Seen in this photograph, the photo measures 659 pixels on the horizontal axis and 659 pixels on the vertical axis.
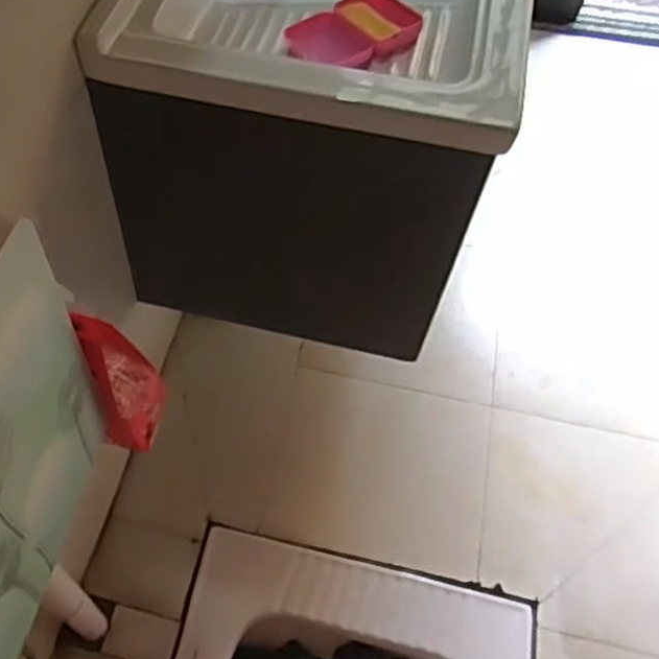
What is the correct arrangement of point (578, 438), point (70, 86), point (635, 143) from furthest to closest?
1. point (635, 143)
2. point (578, 438)
3. point (70, 86)

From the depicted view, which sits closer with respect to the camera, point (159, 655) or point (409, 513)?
point (159, 655)

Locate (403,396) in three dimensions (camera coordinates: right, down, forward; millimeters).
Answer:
(146, 135, 1522)

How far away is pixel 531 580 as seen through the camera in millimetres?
1371

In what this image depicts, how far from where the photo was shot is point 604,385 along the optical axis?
7.565ft

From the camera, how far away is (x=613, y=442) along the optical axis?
148.9 cm

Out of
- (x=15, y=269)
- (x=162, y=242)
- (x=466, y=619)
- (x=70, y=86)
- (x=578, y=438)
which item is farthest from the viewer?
(x=578, y=438)

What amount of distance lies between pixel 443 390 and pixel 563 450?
0.814 ft

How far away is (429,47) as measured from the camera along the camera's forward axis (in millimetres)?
904

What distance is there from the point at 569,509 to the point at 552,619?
205 millimetres

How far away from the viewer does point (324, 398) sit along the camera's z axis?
1.517 meters

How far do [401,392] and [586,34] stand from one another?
1288 millimetres

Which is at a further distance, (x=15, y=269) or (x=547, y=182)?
(x=547, y=182)

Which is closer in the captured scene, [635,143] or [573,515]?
[573,515]

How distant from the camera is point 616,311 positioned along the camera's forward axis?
2.309 metres

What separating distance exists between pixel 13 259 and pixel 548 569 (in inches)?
45.62

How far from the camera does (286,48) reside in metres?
0.928

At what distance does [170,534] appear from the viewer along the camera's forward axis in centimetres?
132.8

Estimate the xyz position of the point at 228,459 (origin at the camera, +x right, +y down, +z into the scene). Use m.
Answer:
(-0.205, 0.258, 1.451)

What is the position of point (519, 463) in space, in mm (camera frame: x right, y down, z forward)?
(359, 256, 1473)

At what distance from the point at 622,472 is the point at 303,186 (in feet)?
2.827

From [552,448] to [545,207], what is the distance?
1.117m

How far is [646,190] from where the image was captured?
2243 mm
